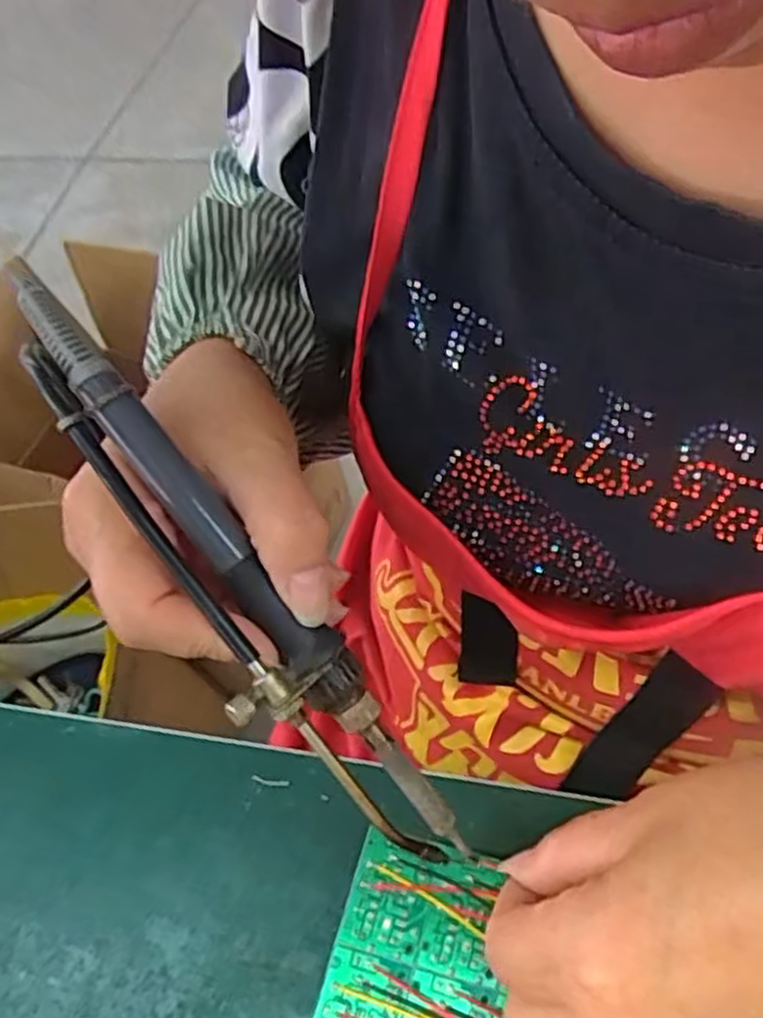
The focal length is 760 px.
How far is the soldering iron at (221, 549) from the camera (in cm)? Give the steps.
Edge pixels: (19, 354), (441, 859)
Physical size across the line of sight ≈ 18.7 cm
Apparent size = sqrt((441 - 19)^2 + (859 - 354)^2) = 658 px
Depth = focal length * physical size / apparent size = 760 * 18.7 / 658 = 21.6 cm
